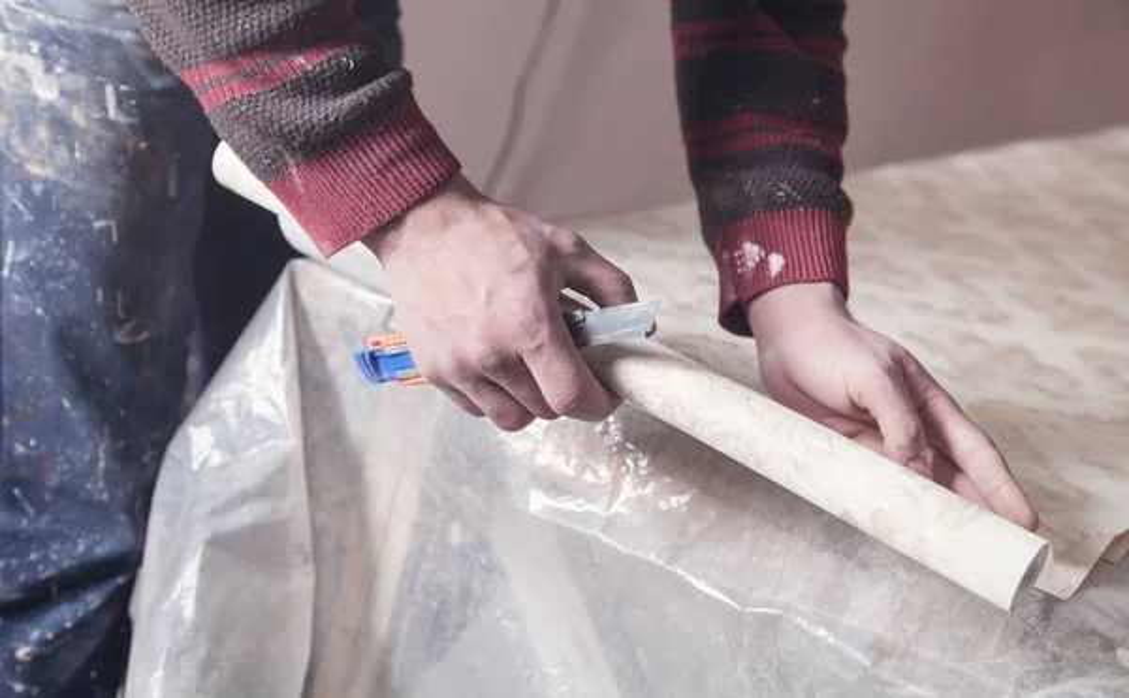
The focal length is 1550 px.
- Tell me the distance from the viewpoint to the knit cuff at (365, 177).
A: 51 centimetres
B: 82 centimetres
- B: 82 centimetres
